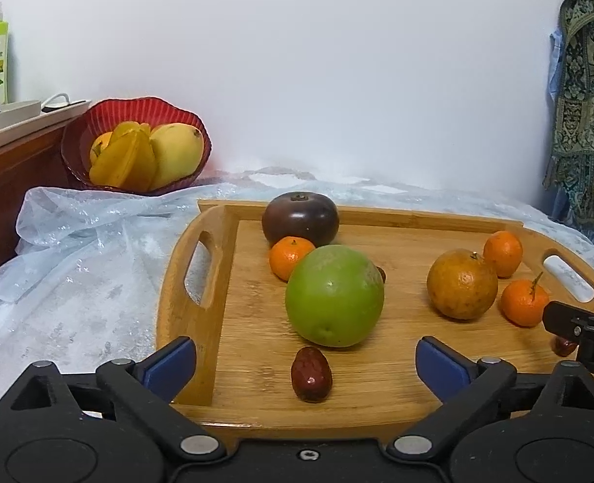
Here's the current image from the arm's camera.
In this picture, how far from the camera is the surface at 318,290? Give it in centimetres.
I'd say 19.2cm.
What distance separates the surface at 228,459 from the camera? Give it in centimetres.
Depth: 5.6cm.
Does the surface at 542,56 appear deeper in the image than the surface at 329,340? Reply YES or NO.
YES
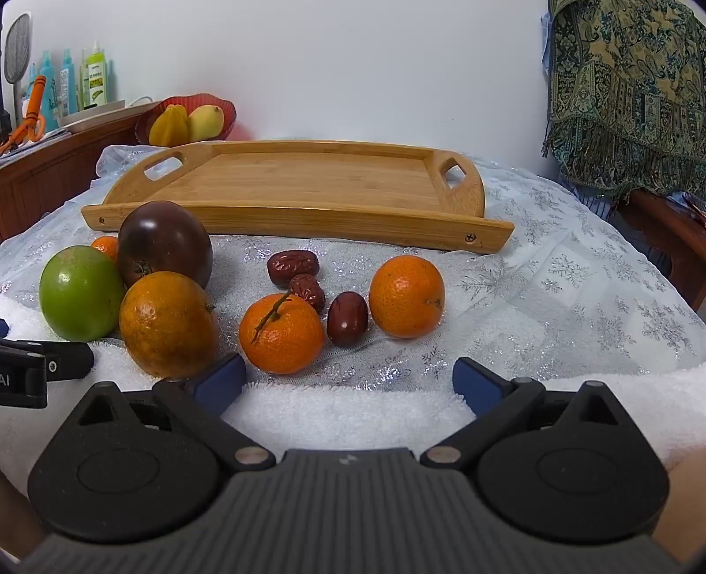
In this picture, how far from the camera is the surface at 199,42? Give it in centimetres.
I'd say 57.7cm.
What distance separates the surface at 200,43 from the camera? Give it in centimetres.
Depth: 57.8cm.
Does the surface at 512,211 appear deeper in the image than the surface at 217,309? Reply YES or NO.
YES
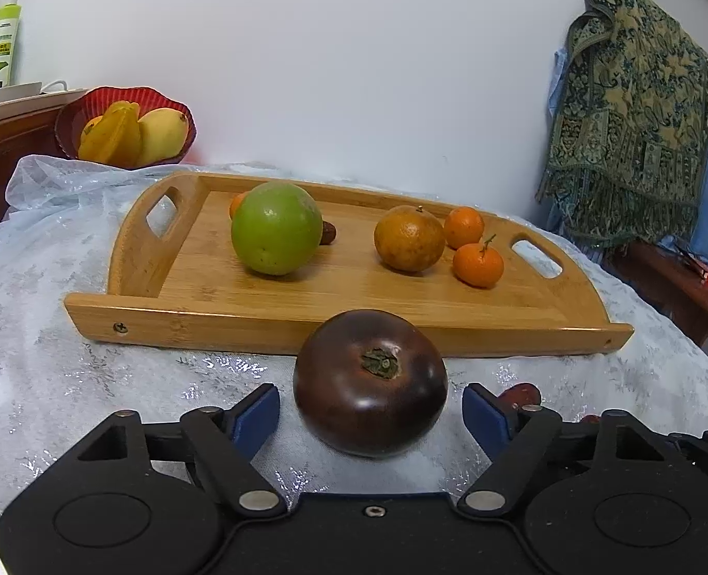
In this picture, how far from the camera is the surface at 303,58? Give it in centimetres.
I'd say 58.7cm.
What distance separates the surface at 395,320 from the camera? Give it in centimetres.
Depth: 15.1cm.
Does the surface at 377,291 appear deeper in the image than the surface at 675,316? Reply YES or NO.
NO
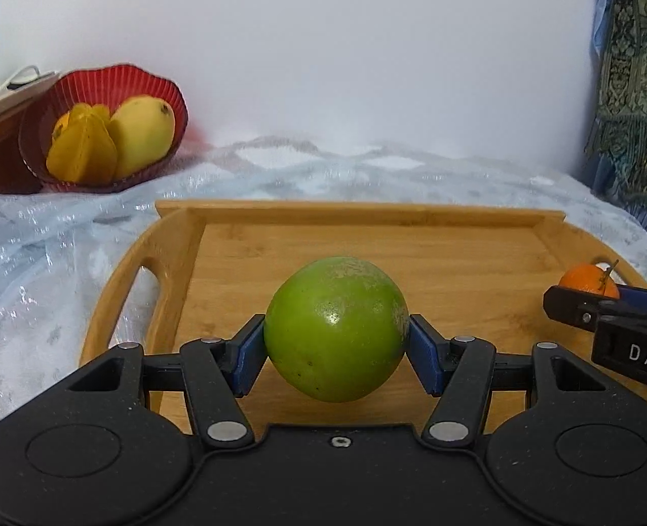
In this picture, how far from the camera is the surface at 510,140? Give it in centimetres.
I'd say 59.9cm.
What distance separates the surface at 561,189 from the camera? Give it in centimetres.
Depth: 47.9cm.
Does the surface at 552,234 appear deeper in the image than the surface at 269,144? Reply YES or NO.
NO
